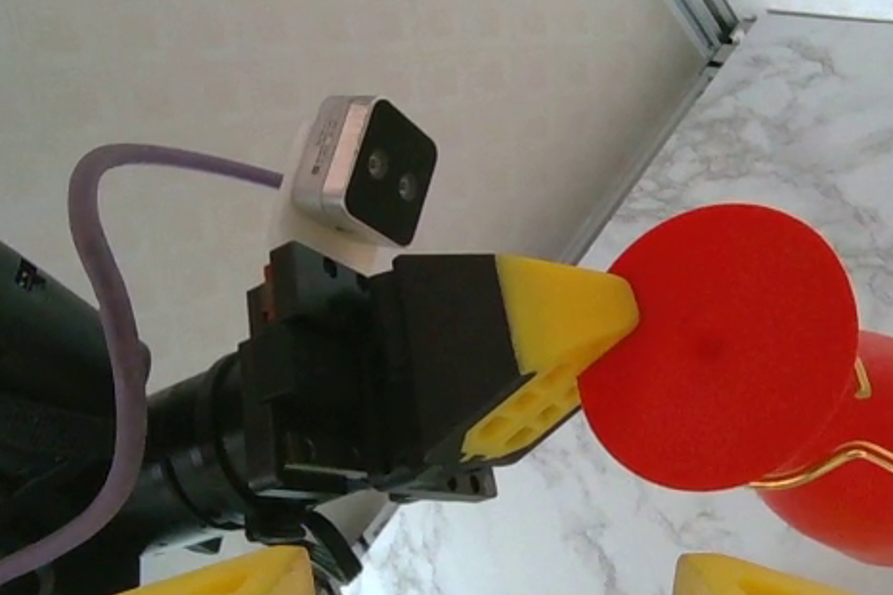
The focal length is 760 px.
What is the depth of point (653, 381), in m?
0.193
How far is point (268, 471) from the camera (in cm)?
19.0
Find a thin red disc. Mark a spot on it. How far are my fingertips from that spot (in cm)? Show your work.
Where the fingertips would meet: at (493, 587), depth ≈ 9.3 cm
Thin red disc: at (733, 368), depth ≈ 18.1 cm
Forward = object depth - fingertip depth = 18.1 - 9.3 = 8.8 cm
Right of the fingertips ≈ 5.8 cm
Down from the fingertips ≈ -1.9 cm
Distance = sqrt(forward^2 + right^2 + down^2) = sqrt(8.8^2 + 5.8^2 + (-1.9)^2) = 10.7 cm
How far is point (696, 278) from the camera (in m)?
0.195
